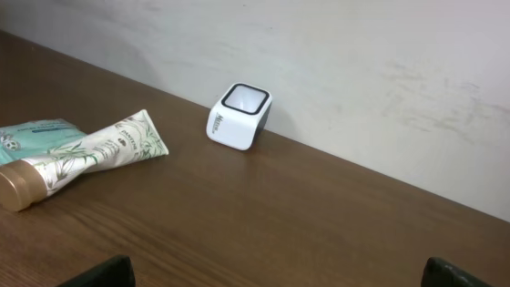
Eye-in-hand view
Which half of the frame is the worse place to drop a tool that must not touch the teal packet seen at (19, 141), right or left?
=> left
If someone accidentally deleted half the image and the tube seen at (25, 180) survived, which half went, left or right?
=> right
